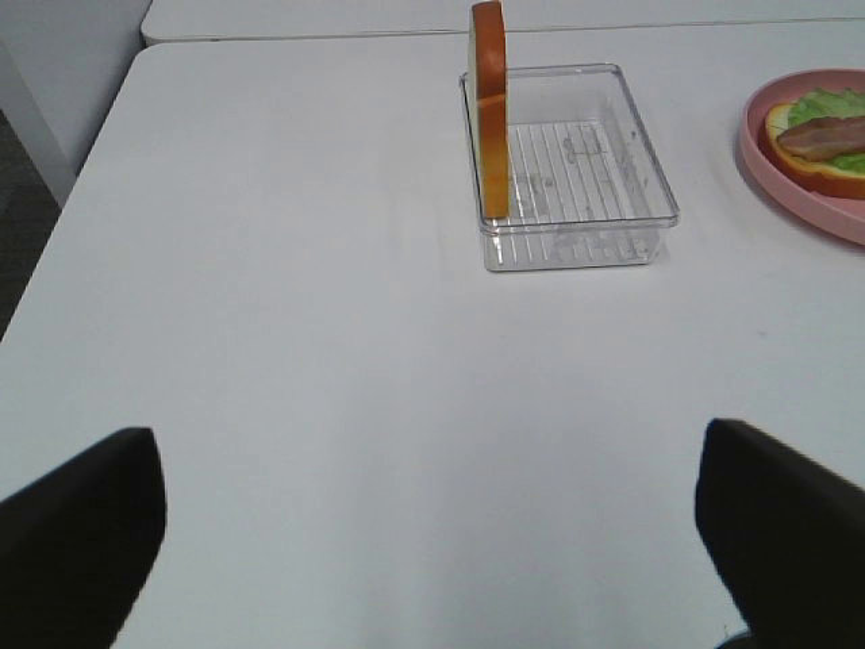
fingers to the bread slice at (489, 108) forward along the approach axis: 35.6 centimetres
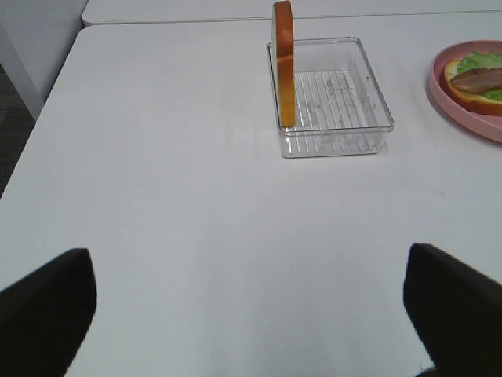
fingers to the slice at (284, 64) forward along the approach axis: 35.6 centimetres
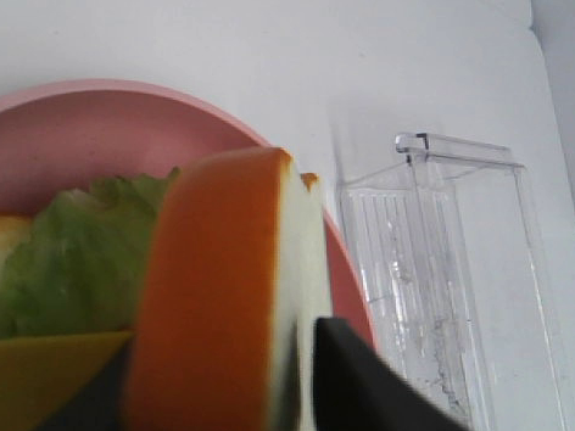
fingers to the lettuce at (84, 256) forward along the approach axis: 3.6 centimetres
